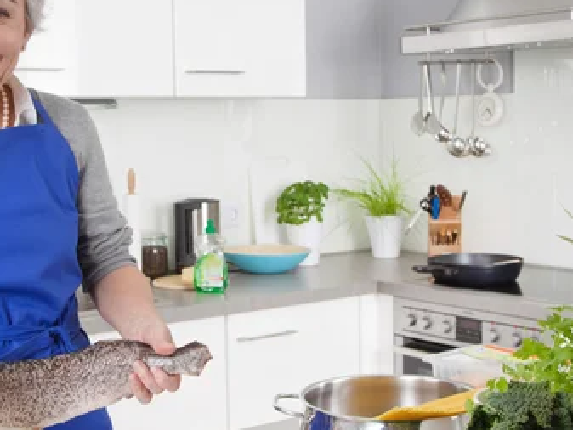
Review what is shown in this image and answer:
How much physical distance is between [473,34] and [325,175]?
3.56 ft

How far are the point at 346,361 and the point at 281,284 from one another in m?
0.34

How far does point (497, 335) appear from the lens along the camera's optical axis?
3.28m

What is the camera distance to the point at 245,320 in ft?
10.8

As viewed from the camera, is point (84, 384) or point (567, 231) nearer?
point (84, 384)

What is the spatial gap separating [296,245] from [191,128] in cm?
59

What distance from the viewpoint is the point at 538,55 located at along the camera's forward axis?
384cm

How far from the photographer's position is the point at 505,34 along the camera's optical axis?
130 inches

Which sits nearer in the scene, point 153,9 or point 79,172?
point 79,172

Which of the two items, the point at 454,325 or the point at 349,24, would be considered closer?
the point at 454,325

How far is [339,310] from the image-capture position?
356cm

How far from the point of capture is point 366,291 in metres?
3.62

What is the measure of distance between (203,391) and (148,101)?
3.72ft

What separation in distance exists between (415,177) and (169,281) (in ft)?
4.21

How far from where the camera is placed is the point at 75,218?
1892 millimetres

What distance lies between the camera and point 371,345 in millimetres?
3663

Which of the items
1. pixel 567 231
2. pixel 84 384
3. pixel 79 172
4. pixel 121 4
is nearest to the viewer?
pixel 84 384

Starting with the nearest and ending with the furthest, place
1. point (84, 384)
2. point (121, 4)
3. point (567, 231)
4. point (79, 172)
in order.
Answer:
point (84, 384) < point (79, 172) < point (121, 4) < point (567, 231)

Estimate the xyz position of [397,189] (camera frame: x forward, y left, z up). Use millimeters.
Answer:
(4270, -440, 102)

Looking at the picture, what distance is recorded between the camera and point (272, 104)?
412cm

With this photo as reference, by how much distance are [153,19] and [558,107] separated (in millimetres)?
1480

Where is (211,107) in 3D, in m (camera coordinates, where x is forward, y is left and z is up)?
(3.97, 0.28, 0.40)

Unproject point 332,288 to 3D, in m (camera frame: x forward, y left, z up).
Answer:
(3.50, -0.15, -0.24)
